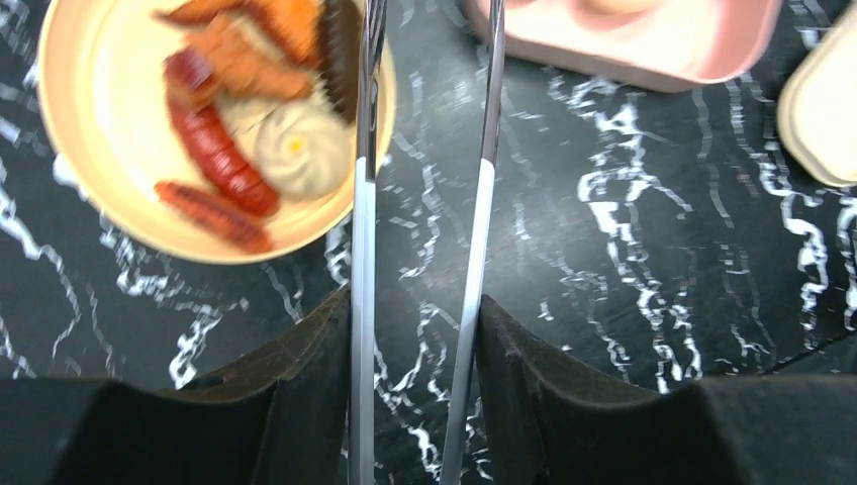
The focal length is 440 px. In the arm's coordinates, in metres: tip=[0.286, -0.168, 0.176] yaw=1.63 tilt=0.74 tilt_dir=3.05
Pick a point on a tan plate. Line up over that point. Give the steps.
Tan plate: pixel (105, 44)
Spot straight below the gripper: (386, 238)
Offset right in the picture ≈ -0.167 m
Offset up in the picture ≈ 0.121 m
Picture right, in the arm's axes = (cos(yaw), sin(yaw)) = (cos(1.63), sin(1.63)) = (-0.059, 0.998)
Picture up, in the arm's axes = (-sin(yaw), cos(yaw)) = (-0.998, -0.059)
Move = offset right × picture right + offset up × picture up = -0.167 × (-0.059, 0.998) + 0.121 × (-0.998, -0.059) = (-0.111, -0.174) m
Target = tip + move = (0.286, -0.168) + (-0.111, -0.174) = (0.175, -0.342) m
Length of the move = √((-0.111)² + (-0.174)²) = 0.206 m
Already lined up (within 0.02 m)? 0.206 ≥ 0.02, so no
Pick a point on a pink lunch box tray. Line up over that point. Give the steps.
Pink lunch box tray: pixel (676, 47)
Spot straight below the gripper: (386, 238)
Offset right in the picture ≈ 0.203 m
Offset up in the picture ≈ 0.133 m
Picture right, in the arm's axes = (cos(yaw), sin(yaw)) = (cos(1.63), sin(1.63)) = (-0.059, 0.998)
Picture up, in the arm's axes = (-sin(yaw), cos(yaw)) = (-0.998, -0.059)
Move = offset right × picture right + offset up × picture up = 0.203 × (-0.059, 0.998) + 0.133 × (-0.998, -0.059) = (-0.145, 0.195) m
Target = tip + move = (0.286, -0.168) + (-0.145, 0.195) = (0.141, 0.027) m
Length of the move = √((-0.145)² + 0.195²) = 0.243 m
Already lined up (within 0.02 m)? 0.243 ≥ 0.02, so no
